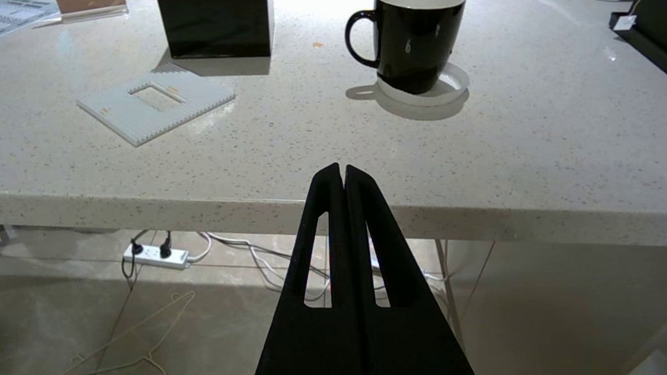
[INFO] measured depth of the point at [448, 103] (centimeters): 47
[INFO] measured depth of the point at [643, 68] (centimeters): 54
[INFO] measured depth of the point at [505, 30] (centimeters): 63
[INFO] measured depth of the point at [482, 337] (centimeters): 95
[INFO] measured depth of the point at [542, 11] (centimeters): 70
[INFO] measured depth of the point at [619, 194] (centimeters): 36
